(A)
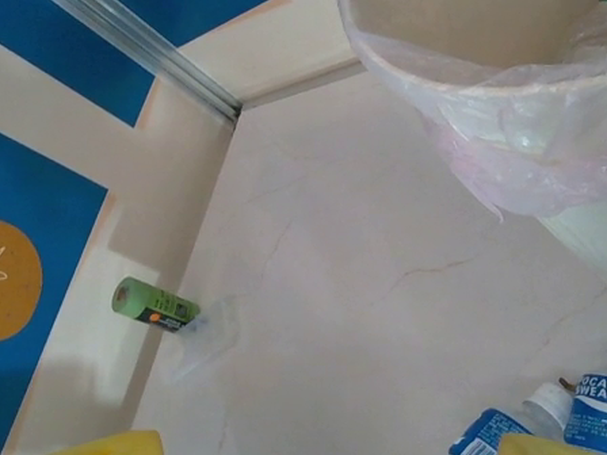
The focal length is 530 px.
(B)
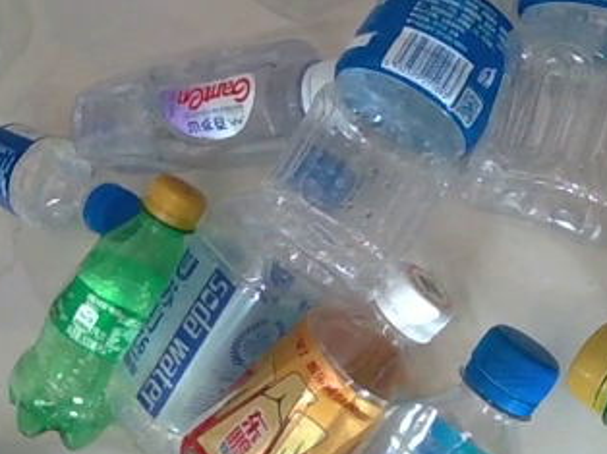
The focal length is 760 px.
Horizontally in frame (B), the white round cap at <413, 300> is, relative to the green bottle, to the right.
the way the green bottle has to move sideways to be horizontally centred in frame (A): right.
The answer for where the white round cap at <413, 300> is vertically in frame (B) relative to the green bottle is up.
